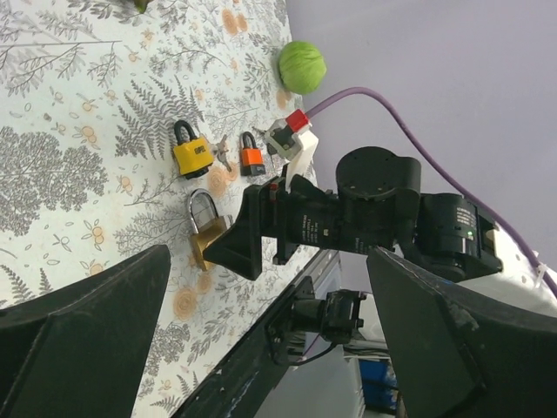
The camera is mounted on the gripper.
The distance from the camera to the spot at (98, 188) is 32.9 centimetres.
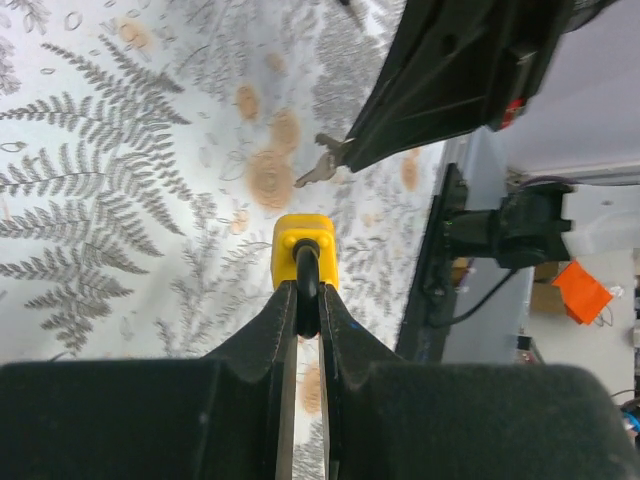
The distance from the camera to the spot at (582, 285) is 197.8 centimetres.
